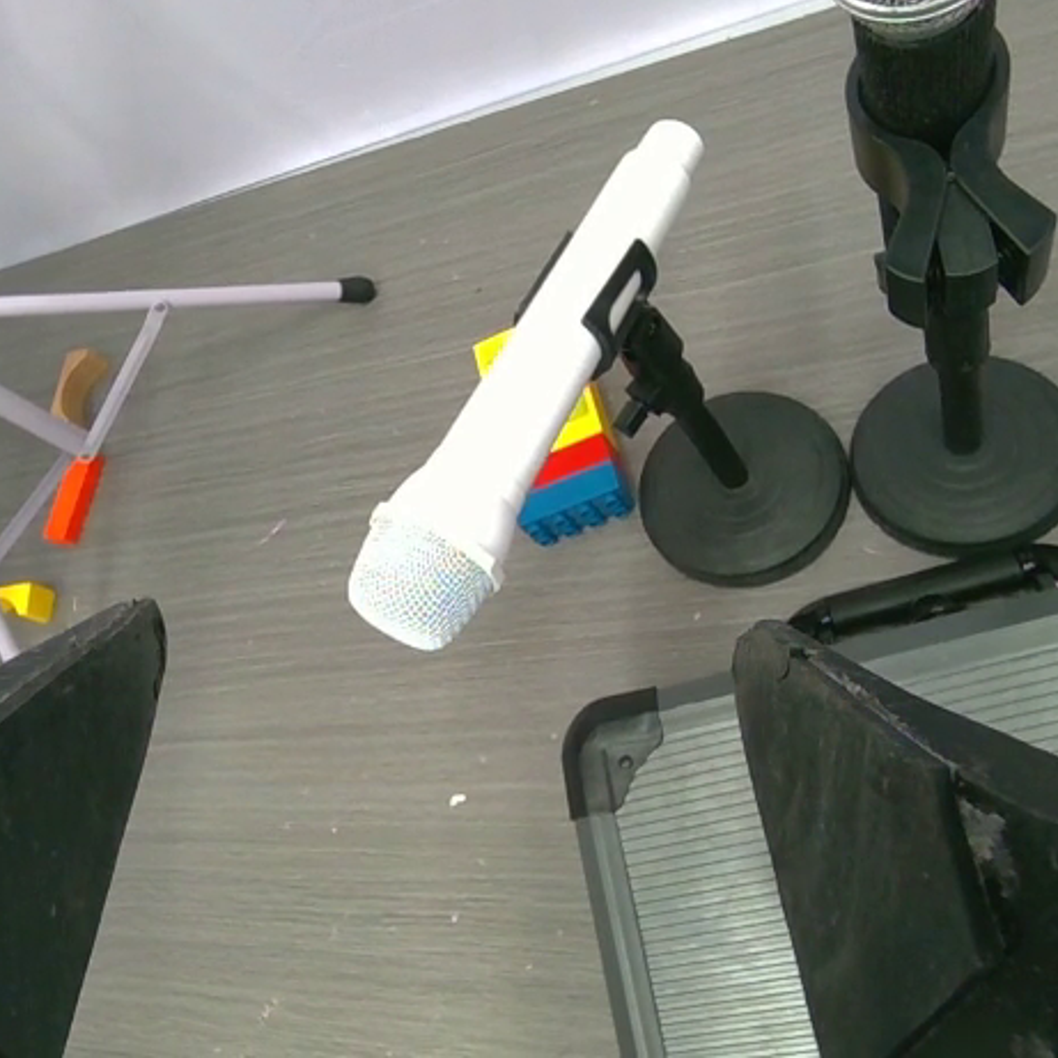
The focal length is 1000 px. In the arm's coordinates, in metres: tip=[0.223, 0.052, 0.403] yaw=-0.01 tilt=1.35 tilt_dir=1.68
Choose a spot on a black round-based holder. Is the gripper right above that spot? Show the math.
Black round-based holder: at (967, 448)
Spot straight below the gripper: (831, 861)
Error right in the image: about 0.094 m
Error up in the image: about 0.187 m
Image right, in the arm's axes = (cos(yaw), sin(yaw)) = (cos(-0.01), sin(-0.01)) = (1.000, -0.010)
Image up, in the arm's axes = (-sin(yaw), cos(yaw)) = (0.010, 1.000)
Move = error right * image right + error up * image up = 0.094 * (1.000, -0.010) + 0.187 * (0.010, 1.000) = (0.096, 0.186) m
Goal = tip + move = (0.223, 0.052) + (0.096, 0.186) = (0.319, 0.238) m
Length of the move = sqrt(0.096^2 + 0.186^2) = 0.209 m
Lined up (within 0.02 m)? 0.209 >= 0.02, so no
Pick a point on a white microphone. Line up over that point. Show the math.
White microphone: at (425, 577)
Spot straight below the gripper: (831, 861)
Error right in the image: about -0.081 m
Error up in the image: about 0.068 m
Image right, in the arm's axes = (cos(yaw), sin(yaw)) = (cos(-0.01), sin(-0.01)) = (1.000, -0.010)
Image up, in the arm's axes = (-sin(yaw), cos(yaw)) = (0.010, 1.000)
Move = error right * image right + error up * image up = -0.081 * (1.000, -0.010) + 0.068 * (0.010, 1.000) = (-0.080, 0.069) m
Goal = tip + move = (0.223, 0.052) + (-0.080, 0.069) = (0.143, 0.121) m
Length of the move = sqrt((-0.080)^2 + 0.069^2) = 0.106 m
Lined up before the move (within 0.02 m)? 0.106 >= 0.02, so no
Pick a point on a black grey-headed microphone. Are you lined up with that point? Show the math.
Black grey-headed microphone: at (939, 49)
Spot straight below the gripper: (831, 861)
Error right in the image: about 0.096 m
Error up in the image: about 0.187 m
Image right, in the arm's axes = (cos(yaw), sin(yaw)) = (cos(-0.01), sin(-0.01)) = (1.000, -0.010)
Image up, in the arm's axes = (-sin(yaw), cos(yaw)) = (0.010, 1.000)
Move = error right * image right + error up * image up = 0.096 * (1.000, -0.010) + 0.187 * (0.010, 1.000) = (0.098, 0.186) m
Goal = tip + move = (0.223, 0.052) + (0.098, 0.186) = (0.321, 0.238) m
Length of the move = sqrt(0.098^2 + 0.186^2) = 0.210 m
Lined up (within 0.02 m)? 0.210 >= 0.02, so no
